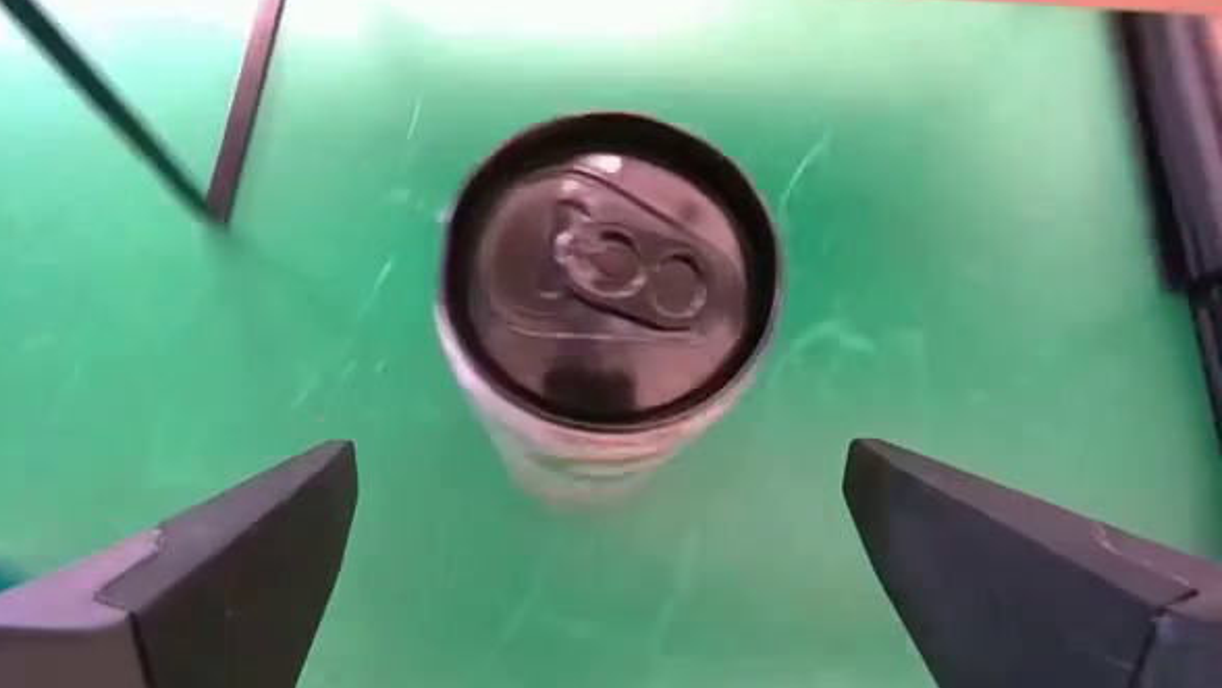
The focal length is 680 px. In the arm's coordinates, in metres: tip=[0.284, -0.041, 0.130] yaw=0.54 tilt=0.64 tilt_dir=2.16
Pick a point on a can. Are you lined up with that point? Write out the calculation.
Can: at (607, 302)
Going straight down, the gripper lands at: (598, 523)
Gap right in the image ~ -0.001 m
Gap up in the image ~ 0.025 m
Image right, in the arm's axes = (cos(yaw), sin(yaw)) = (cos(0.54), sin(0.54)) = (0.858, 0.514)
Image up, in the arm's axes = (-sin(yaw), cos(yaw)) = (-0.514, 0.858)
Move = gap right * image right + gap up * image up = -0.001 * (0.858, 0.514) + 0.025 * (-0.514, 0.858) = (-0.014, 0.021) m
New position = tip + move = (0.284, -0.041) + (-0.014, 0.021) = (0.270, -0.020) m
Length of the move = sqrt((-0.014)**2 + 0.021**2) = 0.025 m
Lined up (within 0.02 m)? 0.025 >= 0.02, so no
